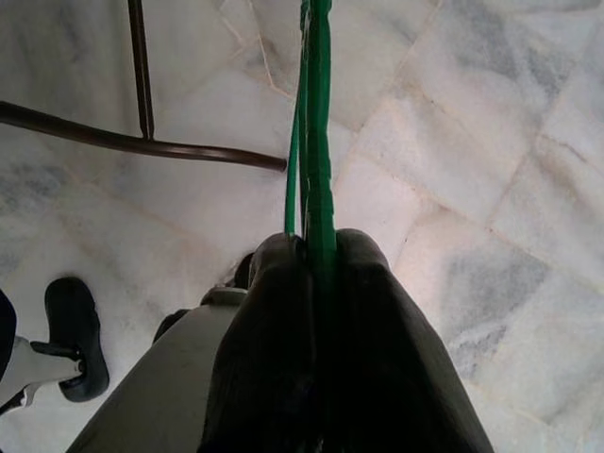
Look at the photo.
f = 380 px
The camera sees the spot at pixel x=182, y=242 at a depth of 63 centimeters.
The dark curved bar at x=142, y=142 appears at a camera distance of 50 centimeters.
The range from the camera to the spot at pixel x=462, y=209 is 67 centimeters.
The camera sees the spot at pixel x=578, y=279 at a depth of 68 centimeters.
